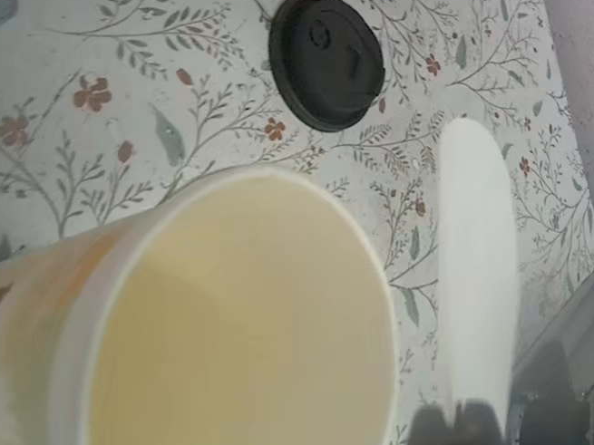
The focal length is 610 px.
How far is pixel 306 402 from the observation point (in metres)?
0.193

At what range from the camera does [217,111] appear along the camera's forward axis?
0.366m

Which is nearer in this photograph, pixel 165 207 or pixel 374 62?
pixel 165 207

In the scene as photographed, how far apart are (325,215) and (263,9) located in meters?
0.259

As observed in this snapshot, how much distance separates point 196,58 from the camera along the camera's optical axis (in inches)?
14.08

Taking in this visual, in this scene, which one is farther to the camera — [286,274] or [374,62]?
[374,62]

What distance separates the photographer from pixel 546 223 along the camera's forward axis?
61.2 cm

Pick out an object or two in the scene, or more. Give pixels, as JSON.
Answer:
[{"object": "cup", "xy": [224, 399]}, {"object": "paper", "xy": [474, 267]}]

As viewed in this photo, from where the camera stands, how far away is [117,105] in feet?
1.079

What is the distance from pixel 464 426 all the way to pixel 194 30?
0.308m

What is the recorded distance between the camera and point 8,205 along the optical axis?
0.978 ft

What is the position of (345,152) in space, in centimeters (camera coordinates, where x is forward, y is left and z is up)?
(43.2, -3.3, 4.6)

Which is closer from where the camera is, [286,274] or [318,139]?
[286,274]

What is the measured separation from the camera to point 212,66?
1.200 feet

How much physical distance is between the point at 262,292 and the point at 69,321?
72 millimetres

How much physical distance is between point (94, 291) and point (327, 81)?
28.6cm

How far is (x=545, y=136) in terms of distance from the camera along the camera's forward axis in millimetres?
630

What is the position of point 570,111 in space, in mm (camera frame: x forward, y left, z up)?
(720, -345, 128)
